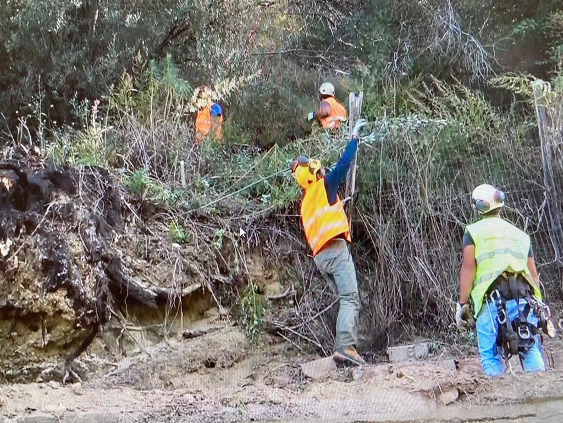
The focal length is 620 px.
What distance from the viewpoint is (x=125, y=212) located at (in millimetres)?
4762

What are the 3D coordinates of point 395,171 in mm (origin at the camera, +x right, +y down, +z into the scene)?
(957, -340, 5266)

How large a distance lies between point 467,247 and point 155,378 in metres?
2.28

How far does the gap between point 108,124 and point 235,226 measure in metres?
1.56

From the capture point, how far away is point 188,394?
11.7 feet

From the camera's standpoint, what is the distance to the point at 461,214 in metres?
5.11

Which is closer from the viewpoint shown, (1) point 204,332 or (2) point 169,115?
(1) point 204,332

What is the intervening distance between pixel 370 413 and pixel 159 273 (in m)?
2.39

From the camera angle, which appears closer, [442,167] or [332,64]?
[442,167]

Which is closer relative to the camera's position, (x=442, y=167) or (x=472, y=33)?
(x=442, y=167)

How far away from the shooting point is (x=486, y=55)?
6699mm

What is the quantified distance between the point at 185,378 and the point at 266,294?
1007mm

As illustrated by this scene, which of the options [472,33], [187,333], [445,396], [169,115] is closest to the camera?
[445,396]

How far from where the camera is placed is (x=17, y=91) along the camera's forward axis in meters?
5.81

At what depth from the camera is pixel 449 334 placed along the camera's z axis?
4.83 metres

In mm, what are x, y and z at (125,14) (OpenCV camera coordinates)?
(-1635, -2061, 6555)

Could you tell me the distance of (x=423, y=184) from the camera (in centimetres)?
519

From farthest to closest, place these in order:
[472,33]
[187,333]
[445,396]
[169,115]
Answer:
[472,33] > [169,115] > [187,333] > [445,396]

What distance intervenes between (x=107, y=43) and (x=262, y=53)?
1775mm

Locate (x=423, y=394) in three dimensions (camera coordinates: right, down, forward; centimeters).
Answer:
(67, 87, 296)

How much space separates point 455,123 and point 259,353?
2501 mm

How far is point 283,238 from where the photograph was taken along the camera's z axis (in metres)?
5.34

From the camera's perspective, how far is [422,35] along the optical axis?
711cm
